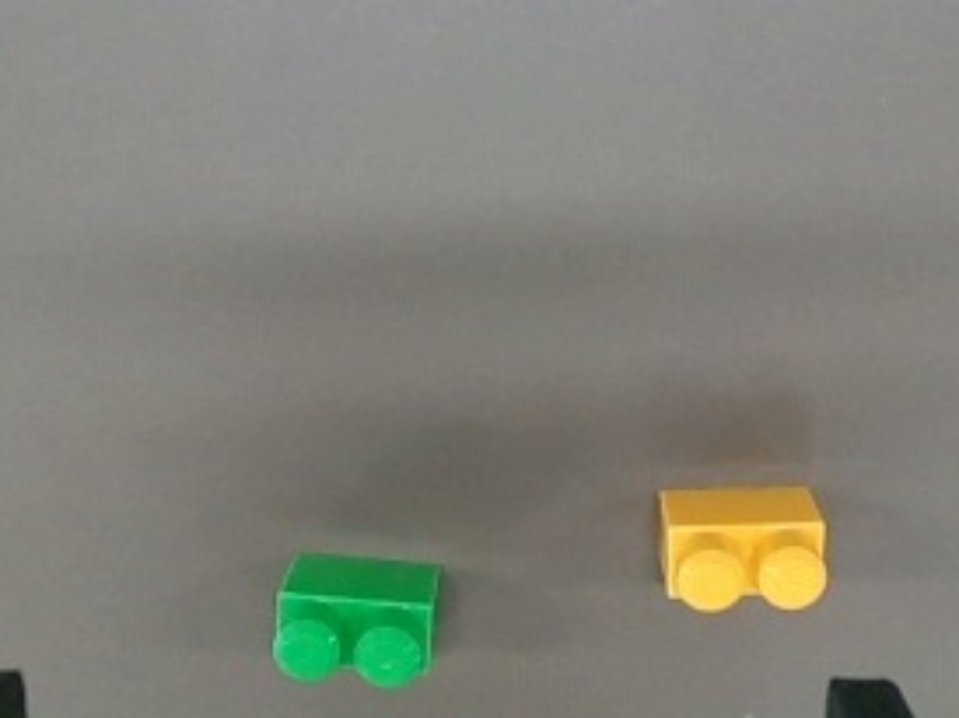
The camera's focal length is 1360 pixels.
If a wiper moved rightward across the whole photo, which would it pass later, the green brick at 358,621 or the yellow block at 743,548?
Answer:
the yellow block
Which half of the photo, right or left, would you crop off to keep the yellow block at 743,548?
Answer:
left
